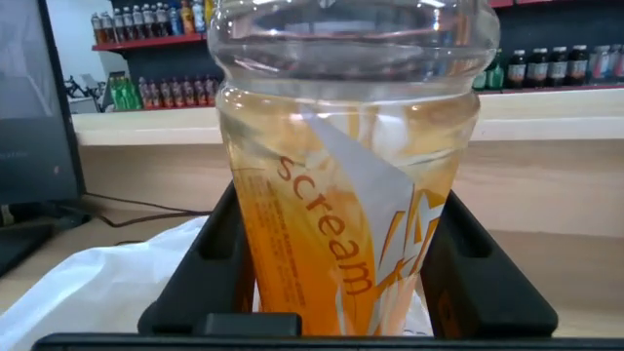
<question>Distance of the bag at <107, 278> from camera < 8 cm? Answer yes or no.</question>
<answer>no</answer>
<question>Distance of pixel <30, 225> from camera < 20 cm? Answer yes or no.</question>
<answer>no</answer>
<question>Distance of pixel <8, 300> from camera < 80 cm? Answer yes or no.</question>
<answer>yes</answer>
